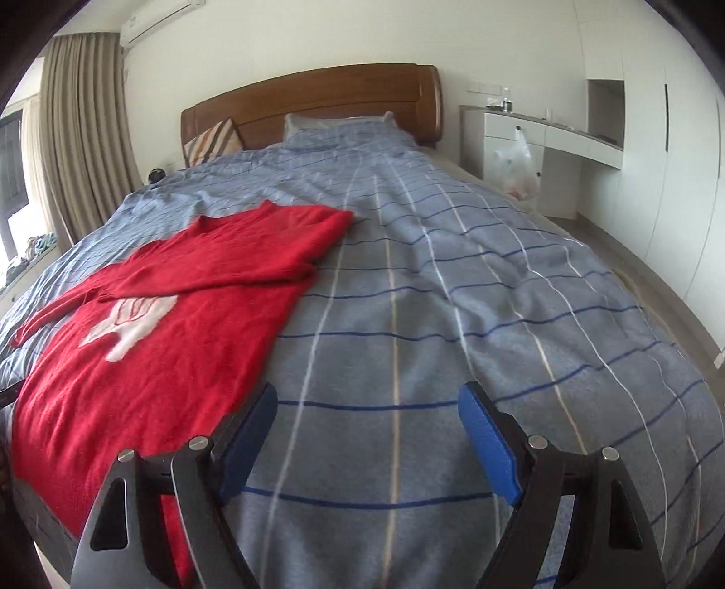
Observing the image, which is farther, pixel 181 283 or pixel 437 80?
pixel 437 80

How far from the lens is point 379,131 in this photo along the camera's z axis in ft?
3.979

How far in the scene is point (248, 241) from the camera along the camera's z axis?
0.295 metres

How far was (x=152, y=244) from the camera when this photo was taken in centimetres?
36.7

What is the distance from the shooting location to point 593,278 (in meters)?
0.185

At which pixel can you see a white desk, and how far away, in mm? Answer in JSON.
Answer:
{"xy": [544, 132], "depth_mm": 1110}

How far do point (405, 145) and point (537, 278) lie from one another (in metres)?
1.079

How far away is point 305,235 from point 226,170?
3.554 ft

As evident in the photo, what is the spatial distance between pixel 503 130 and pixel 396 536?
1.682 m

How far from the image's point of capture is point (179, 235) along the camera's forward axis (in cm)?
37.7

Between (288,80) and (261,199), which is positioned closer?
(261,199)

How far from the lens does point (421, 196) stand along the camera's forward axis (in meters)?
0.363

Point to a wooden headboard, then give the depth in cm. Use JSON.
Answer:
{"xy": [317, 100], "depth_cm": 132.8}

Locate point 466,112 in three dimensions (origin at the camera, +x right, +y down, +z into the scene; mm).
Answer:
(638, -1270, 1367)

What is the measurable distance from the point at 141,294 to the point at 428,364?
11.25 inches

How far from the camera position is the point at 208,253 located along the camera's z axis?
0.923ft

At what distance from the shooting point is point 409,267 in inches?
9.40

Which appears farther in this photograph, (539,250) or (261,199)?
(261,199)

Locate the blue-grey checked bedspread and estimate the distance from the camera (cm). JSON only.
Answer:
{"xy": [453, 317], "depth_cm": 18.2}

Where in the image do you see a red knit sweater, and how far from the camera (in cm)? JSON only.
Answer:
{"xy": [136, 357], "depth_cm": 15.3}

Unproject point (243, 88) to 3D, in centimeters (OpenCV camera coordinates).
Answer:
(-81.0, -146.3, 125.9)
